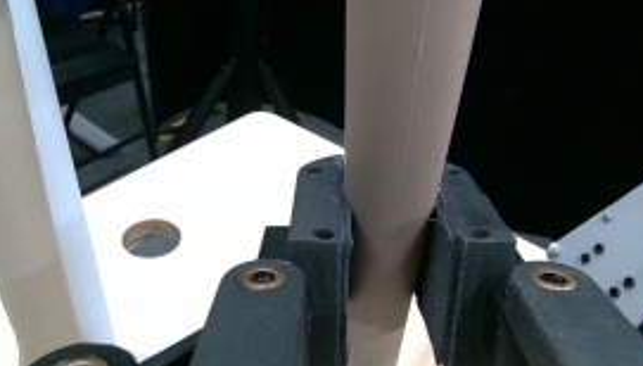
Tell me the distance from the camera to the surface at (523, 91). Report lengths in millimetres. Spell it out.
One thousand one hundred fifty-nine millimetres

How much farther from the camera is the surface at (561, 191) than the tan shaft at pixel (399, 155)? Report lengths in millimetres. Spell it out.
One thousand one hundred nineteen millimetres

